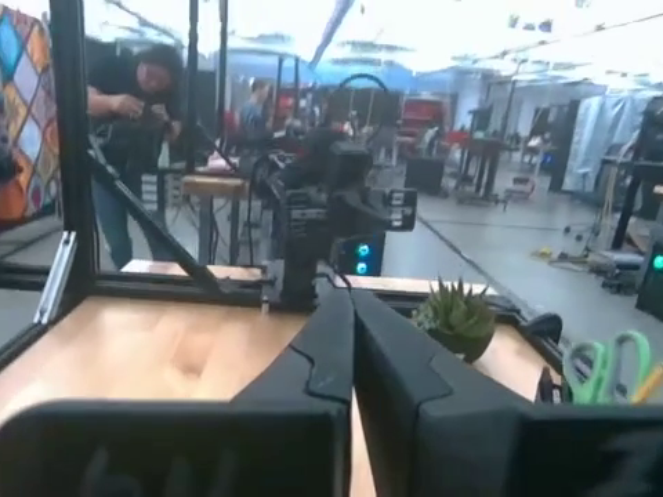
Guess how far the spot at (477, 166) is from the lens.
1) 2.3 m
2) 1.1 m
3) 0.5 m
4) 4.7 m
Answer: 4
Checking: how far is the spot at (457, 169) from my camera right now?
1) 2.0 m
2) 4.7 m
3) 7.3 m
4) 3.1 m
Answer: 2
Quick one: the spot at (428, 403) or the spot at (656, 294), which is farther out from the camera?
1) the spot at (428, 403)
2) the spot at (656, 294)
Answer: 2
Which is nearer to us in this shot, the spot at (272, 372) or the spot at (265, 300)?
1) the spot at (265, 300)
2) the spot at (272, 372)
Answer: 2
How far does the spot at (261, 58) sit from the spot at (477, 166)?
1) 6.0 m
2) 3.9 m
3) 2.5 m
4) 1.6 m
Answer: 3
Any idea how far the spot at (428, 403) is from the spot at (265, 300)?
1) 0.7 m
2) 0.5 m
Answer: 1
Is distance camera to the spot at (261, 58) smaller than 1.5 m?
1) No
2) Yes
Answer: 1
